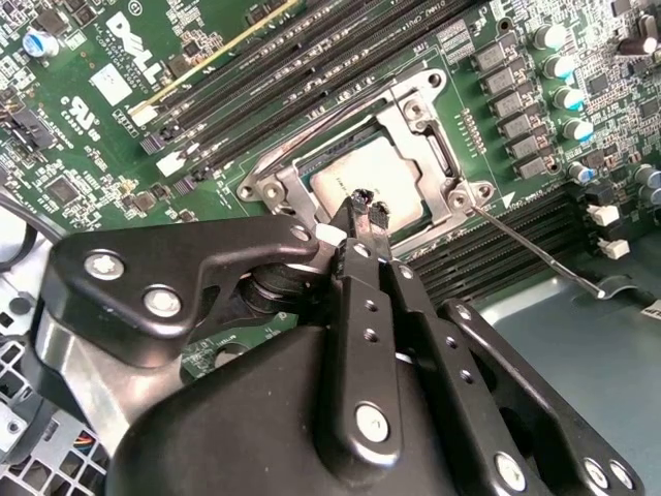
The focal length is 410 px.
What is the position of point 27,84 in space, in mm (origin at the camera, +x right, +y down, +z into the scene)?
(-125, -67, 167)

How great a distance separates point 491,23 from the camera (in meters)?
0.157

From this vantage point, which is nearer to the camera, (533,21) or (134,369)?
(134,369)

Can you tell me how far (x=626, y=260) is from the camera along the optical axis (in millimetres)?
198

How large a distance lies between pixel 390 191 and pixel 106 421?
0.143 metres

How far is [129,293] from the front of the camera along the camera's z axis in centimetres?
7.0

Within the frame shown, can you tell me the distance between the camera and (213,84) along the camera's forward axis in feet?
0.539

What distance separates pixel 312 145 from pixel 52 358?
0.428ft

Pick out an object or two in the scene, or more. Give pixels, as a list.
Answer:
- thin silver wire lever (547,259)

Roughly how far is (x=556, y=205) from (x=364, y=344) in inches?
5.92

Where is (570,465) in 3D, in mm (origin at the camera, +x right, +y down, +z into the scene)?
(47, 43, 78)

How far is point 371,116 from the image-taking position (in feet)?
0.548

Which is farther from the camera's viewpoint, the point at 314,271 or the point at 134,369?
the point at 314,271

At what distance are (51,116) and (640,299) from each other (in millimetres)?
270

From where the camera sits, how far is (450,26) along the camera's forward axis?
0.517 feet

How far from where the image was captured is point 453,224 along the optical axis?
0.196 m

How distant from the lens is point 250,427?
6.3 centimetres

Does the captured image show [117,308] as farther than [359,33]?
No
